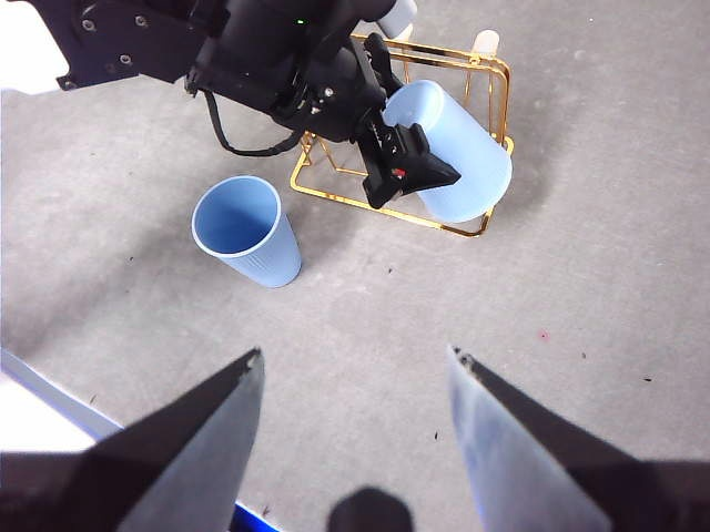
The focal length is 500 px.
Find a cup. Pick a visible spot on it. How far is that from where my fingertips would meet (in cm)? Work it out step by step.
Where the fingertips would meet: pixel (367, 384), depth ~ 12.3 cm
Cup: pixel (240, 222), depth ~ 50.3 cm
Forward = object depth - fingertip depth = 50.3 - 12.3 = 38.0 cm
Right of the fingertips ~ -12.5 cm
Down from the fingertips ~ -7.2 cm
Straight-line distance = sqrt(forward**2 + right**2 + down**2) = sqrt(38.0**2 + (-12.5)**2 + (-7.2)**2) = 40.6 cm
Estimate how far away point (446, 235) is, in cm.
51.8
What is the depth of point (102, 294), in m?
0.559
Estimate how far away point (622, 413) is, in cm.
42.2
